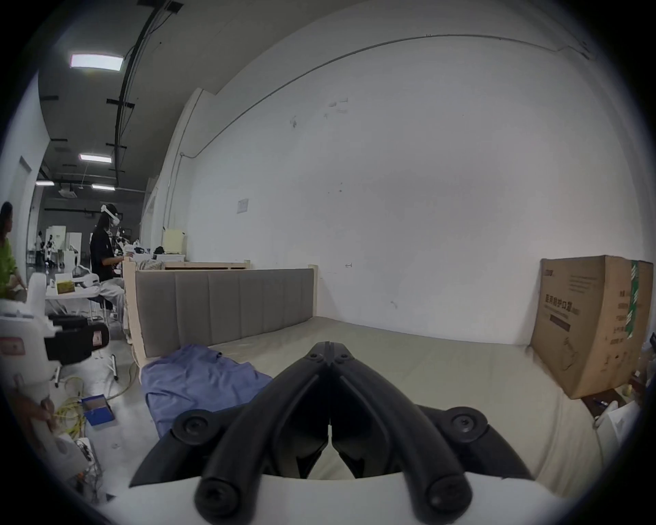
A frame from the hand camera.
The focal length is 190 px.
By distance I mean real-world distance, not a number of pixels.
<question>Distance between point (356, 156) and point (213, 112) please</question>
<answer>342 centimetres</answer>
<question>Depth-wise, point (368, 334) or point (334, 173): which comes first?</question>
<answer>Point (368, 334)</answer>
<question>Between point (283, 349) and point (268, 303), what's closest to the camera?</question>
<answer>Point (283, 349)</answer>
